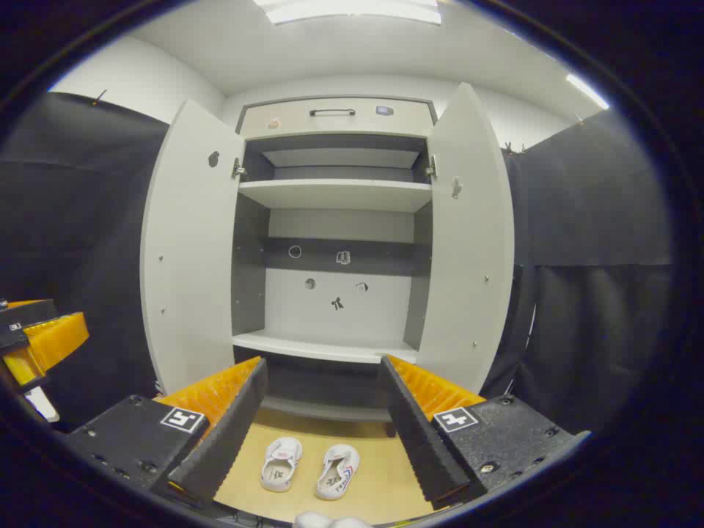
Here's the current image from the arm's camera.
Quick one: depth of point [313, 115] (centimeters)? I'd estimate 48.4 centimeters.
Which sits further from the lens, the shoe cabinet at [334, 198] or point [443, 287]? The shoe cabinet at [334, 198] is further.
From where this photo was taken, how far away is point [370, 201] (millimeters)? It's roughly 636 millimeters from the lens.
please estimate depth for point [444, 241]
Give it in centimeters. 43.6 centimeters.
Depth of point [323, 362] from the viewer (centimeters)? Maybe 77.0 centimeters.
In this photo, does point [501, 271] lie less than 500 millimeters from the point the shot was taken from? Yep.
